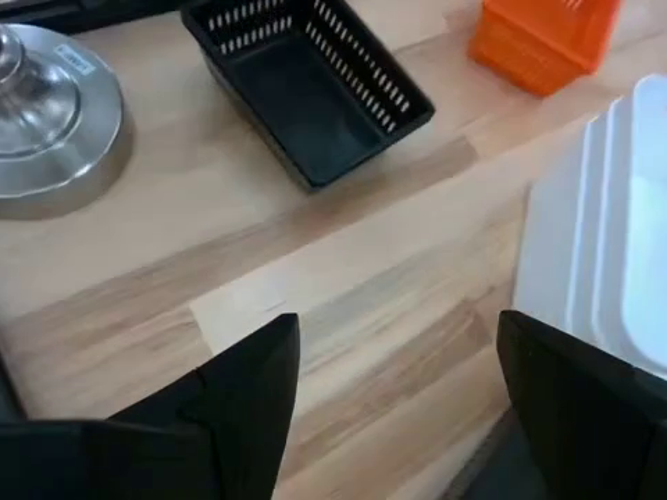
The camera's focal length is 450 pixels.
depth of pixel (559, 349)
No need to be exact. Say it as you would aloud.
eight centimetres
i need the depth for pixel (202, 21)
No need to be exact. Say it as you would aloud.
thirty-two centimetres
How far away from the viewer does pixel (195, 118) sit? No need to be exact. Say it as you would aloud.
thirty-five centimetres
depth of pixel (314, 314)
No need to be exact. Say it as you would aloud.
thirty-two centimetres
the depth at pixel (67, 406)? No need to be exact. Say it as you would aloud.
twenty-seven centimetres
